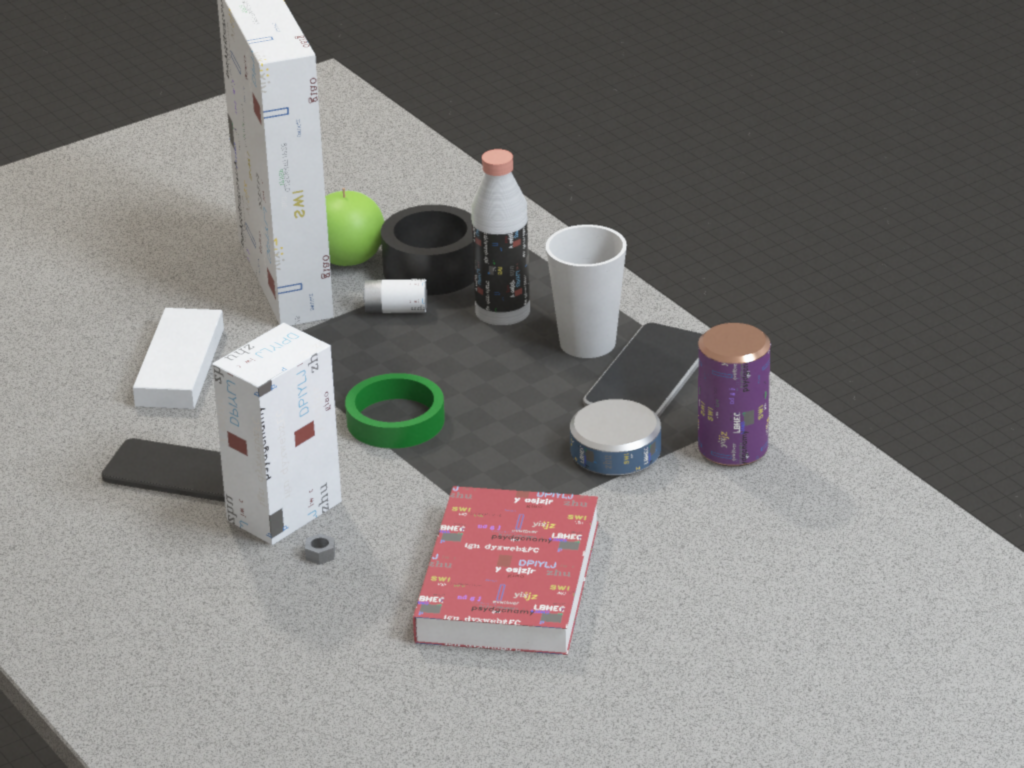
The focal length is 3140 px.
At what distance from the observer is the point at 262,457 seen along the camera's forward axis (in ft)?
9.169

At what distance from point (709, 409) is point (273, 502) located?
0.413m

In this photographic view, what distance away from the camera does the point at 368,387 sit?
302.0 cm

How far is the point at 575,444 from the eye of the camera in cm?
292.4

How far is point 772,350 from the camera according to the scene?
14.189 ft

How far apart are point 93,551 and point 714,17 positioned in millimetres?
2553

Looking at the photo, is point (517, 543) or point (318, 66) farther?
point (318, 66)

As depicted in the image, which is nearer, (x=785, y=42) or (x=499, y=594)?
(x=499, y=594)

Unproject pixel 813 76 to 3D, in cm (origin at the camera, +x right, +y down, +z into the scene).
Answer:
(48.0, -48.9, 499.4)

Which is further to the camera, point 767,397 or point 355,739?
point 767,397

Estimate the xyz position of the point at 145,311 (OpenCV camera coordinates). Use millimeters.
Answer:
(-372, -74, 3189)

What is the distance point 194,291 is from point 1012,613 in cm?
95.1

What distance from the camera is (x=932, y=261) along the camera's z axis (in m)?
4.510

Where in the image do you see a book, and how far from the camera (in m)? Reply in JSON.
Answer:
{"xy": [507, 571], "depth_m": 2.754}

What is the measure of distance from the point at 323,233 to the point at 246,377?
0.379 metres

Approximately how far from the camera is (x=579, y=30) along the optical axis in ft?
16.902

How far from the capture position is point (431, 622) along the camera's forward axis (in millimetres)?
2706

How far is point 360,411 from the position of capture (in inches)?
118.97
